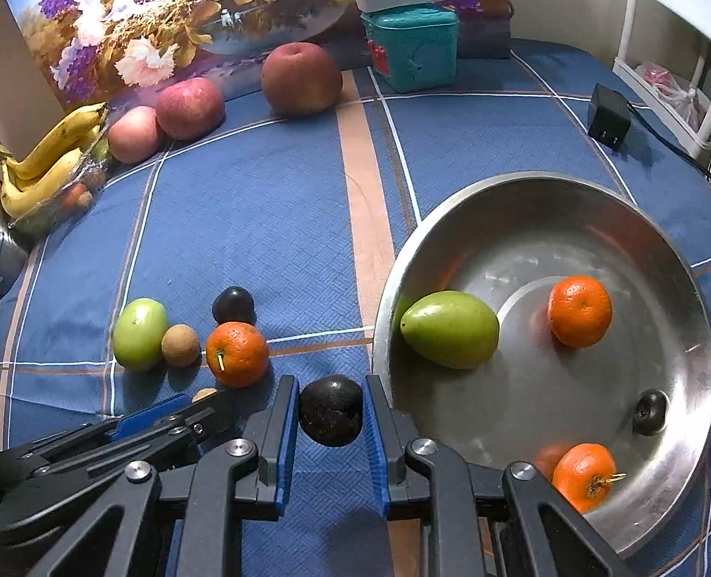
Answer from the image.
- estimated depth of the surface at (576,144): 23.3 centimetres
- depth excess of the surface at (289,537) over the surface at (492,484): 7.0 centimetres
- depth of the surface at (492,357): 17.0 centimetres
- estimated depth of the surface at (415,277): 16.9 centimetres
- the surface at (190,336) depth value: 18.5 centimetres
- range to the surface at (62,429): 17.6 centimetres
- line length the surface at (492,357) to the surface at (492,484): 11.0 centimetres
